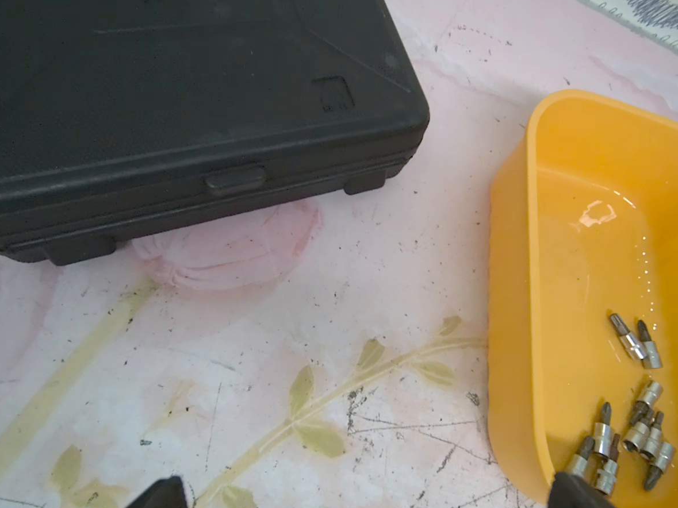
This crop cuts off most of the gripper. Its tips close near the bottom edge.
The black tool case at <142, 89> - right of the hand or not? no
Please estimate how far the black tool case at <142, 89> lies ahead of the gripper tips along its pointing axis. 0.132 m
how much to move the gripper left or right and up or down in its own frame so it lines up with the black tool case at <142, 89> left by 0.102 m / up by 0.081 m
